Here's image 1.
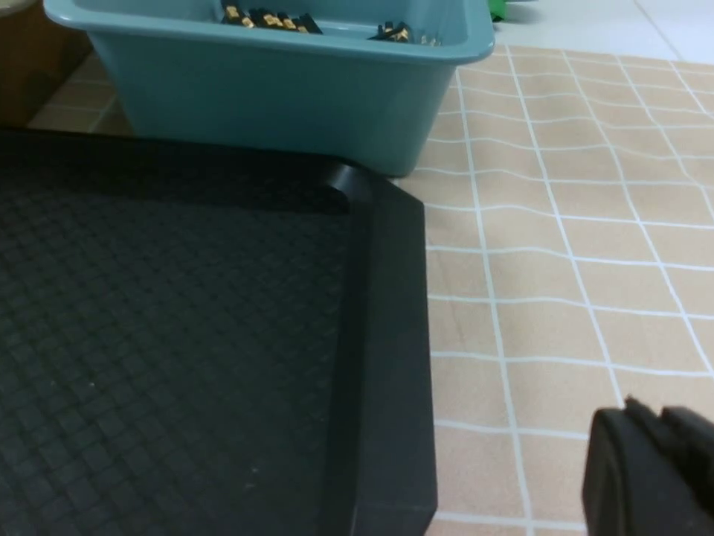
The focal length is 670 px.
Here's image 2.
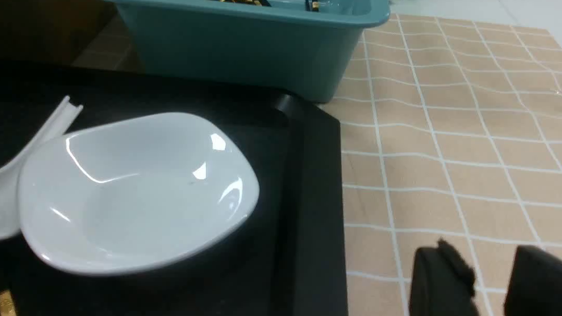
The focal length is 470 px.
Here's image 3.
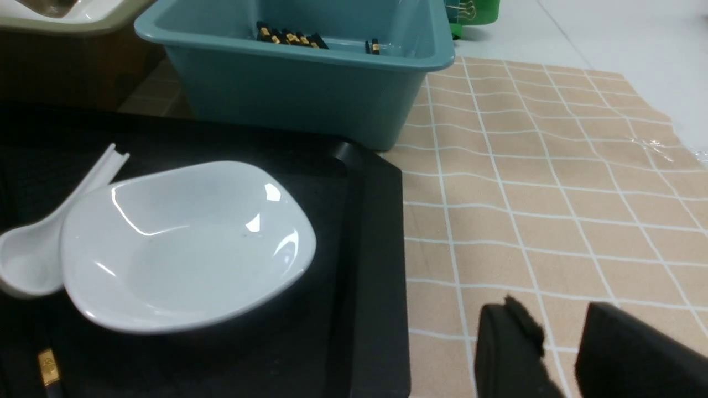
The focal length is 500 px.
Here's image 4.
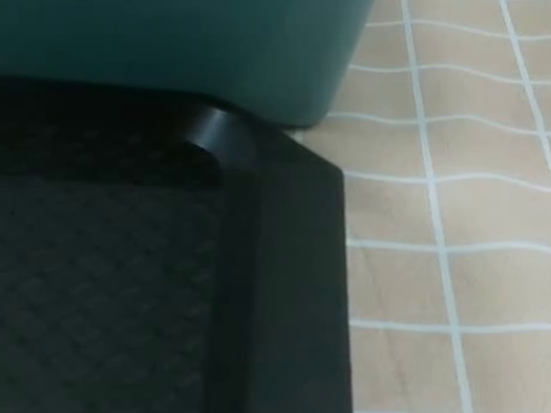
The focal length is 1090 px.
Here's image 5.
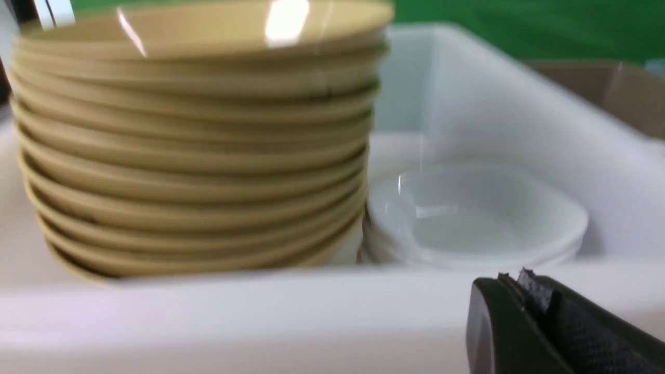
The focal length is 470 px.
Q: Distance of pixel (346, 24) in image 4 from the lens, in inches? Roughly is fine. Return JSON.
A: {"answer_in": 15}
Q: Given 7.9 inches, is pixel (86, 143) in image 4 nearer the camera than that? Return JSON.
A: {"answer": false}
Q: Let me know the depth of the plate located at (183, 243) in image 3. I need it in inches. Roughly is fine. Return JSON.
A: {"answer_in": 12}
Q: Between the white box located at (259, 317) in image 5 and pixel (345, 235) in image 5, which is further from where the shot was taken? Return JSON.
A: {"answer": "pixel (345, 235) in image 5"}
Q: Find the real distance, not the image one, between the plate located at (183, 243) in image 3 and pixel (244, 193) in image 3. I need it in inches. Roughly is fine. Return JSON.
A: {"answer_in": 2}
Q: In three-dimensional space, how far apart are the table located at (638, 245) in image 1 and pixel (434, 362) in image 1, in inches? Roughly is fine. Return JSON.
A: {"answer_in": 6}
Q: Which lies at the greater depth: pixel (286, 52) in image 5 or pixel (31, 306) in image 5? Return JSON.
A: {"answer": "pixel (286, 52) in image 5"}
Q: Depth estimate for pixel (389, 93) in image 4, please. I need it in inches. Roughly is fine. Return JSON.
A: {"answer_in": 18}
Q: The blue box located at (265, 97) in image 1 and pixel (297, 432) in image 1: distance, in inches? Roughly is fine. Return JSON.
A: {"answer_in": 8}
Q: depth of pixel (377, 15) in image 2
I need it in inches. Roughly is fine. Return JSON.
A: {"answer_in": 14}
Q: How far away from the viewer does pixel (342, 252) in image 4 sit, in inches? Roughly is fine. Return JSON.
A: {"answer_in": 12}
